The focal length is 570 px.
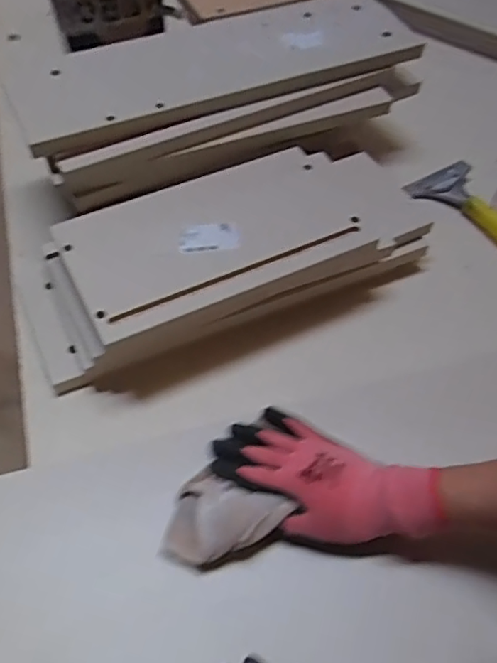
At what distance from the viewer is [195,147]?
656 mm

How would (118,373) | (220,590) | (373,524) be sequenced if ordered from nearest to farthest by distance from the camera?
(373,524) → (220,590) → (118,373)

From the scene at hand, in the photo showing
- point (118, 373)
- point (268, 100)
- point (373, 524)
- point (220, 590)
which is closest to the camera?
point (373, 524)

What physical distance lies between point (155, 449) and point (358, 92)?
0.50 m

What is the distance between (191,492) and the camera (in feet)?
1.57

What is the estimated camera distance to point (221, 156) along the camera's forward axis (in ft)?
2.20

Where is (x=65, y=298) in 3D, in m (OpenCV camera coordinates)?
(-0.196, -0.035, 0.611)

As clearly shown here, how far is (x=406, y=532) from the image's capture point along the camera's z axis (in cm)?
44.0

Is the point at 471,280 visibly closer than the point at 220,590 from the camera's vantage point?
No

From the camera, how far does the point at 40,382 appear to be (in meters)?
0.58

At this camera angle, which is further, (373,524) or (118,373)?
(118,373)

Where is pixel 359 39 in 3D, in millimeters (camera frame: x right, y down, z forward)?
(138, -360, 740)

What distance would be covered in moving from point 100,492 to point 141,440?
2.34 inches

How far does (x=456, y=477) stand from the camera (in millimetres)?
434

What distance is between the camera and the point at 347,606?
48.9 centimetres

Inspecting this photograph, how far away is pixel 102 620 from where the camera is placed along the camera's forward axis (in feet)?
1.52

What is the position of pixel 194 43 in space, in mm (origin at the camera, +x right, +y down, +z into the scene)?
(-67, -356, 738)

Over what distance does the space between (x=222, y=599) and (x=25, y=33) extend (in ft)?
3.18

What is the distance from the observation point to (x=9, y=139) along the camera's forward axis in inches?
30.17

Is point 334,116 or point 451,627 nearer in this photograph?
point 451,627

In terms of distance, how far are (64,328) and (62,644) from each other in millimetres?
308

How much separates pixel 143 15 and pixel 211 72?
0.536 ft

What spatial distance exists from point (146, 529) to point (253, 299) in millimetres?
249
